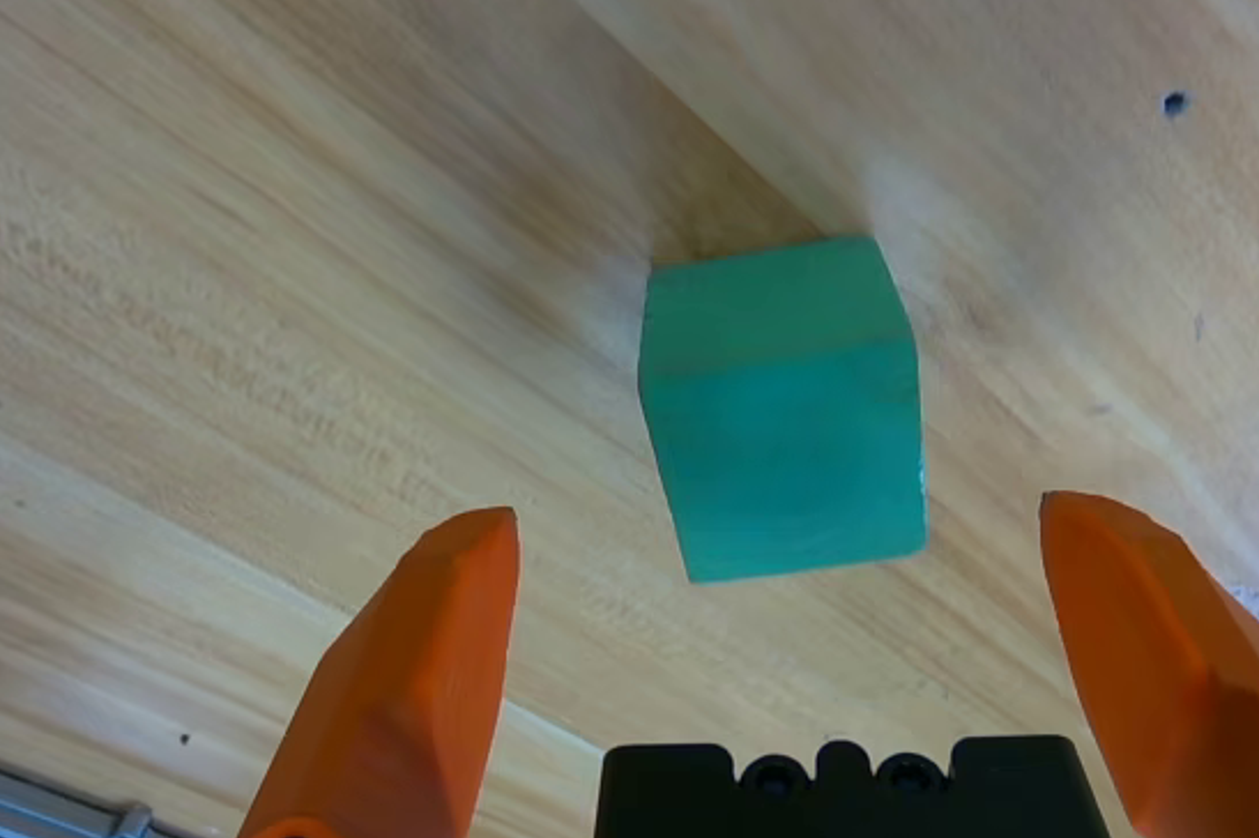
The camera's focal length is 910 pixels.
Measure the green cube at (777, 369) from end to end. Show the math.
Physical size ≈ 5.4 cm
Edge pixels: (759, 254), (809, 567)
Size in the image = √((809 - 759)² + (567 - 254)²) = 317 px
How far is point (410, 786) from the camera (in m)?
0.097
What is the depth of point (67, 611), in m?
0.210
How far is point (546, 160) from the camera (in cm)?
15.1
